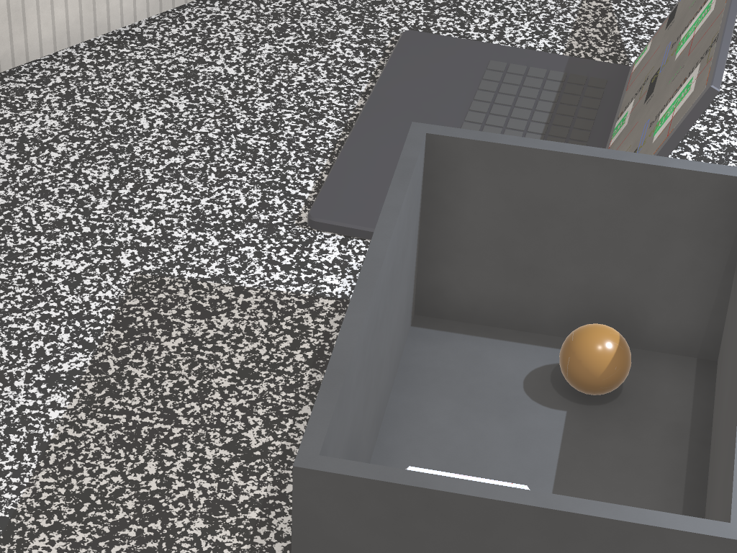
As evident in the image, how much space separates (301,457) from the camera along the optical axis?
1072mm

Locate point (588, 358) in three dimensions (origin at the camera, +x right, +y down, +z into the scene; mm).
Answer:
(159, 60, 1352)

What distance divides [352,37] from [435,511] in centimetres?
82.6

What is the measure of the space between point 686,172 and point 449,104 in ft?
1.305

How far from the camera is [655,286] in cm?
139.3

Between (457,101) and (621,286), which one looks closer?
(621,286)

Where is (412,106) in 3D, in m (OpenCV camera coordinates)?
(0.040, -0.153, 1.682)

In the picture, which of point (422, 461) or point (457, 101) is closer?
point (422, 461)

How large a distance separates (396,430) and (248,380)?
0.122 m

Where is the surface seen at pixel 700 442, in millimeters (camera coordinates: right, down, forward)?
(239, 120, 1347)

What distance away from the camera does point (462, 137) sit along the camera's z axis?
1.350 meters

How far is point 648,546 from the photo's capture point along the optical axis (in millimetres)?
1048

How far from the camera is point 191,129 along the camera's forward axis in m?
1.661

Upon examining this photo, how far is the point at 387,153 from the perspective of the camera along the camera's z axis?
5.313ft

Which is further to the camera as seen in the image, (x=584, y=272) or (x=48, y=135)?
(x=48, y=135)

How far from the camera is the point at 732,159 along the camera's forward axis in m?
1.655

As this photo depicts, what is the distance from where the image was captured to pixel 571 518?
1.047 metres

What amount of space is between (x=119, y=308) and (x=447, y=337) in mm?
256

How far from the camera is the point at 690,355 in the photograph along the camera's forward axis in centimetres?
142.4

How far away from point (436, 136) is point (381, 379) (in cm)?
18.4

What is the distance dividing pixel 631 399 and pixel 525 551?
33.7cm
